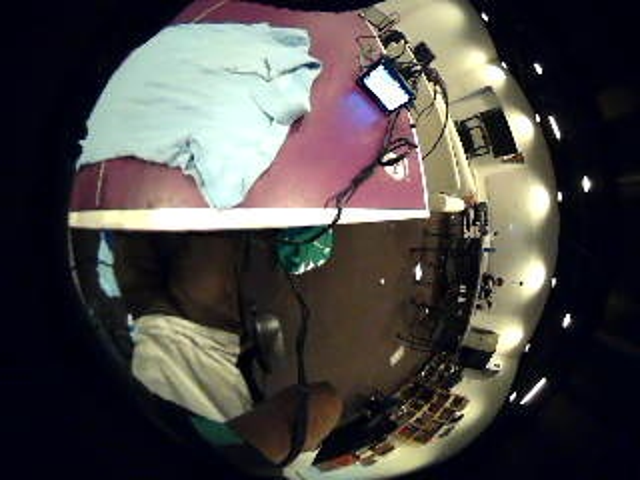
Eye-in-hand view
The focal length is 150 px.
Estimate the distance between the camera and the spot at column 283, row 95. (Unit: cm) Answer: 20.2 cm
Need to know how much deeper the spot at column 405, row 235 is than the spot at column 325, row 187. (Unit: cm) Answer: 136.0 cm
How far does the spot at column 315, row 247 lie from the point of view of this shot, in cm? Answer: 103.4 cm
